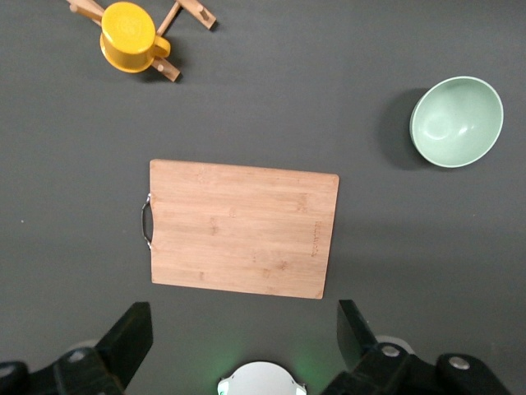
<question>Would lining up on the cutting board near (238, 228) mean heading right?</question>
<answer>no</answer>
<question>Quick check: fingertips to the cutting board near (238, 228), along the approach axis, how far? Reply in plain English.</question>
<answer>In the gripper's forward direction, the gap from the tips to the cutting board near (238, 228) measures 41.1 centimeters.</answer>
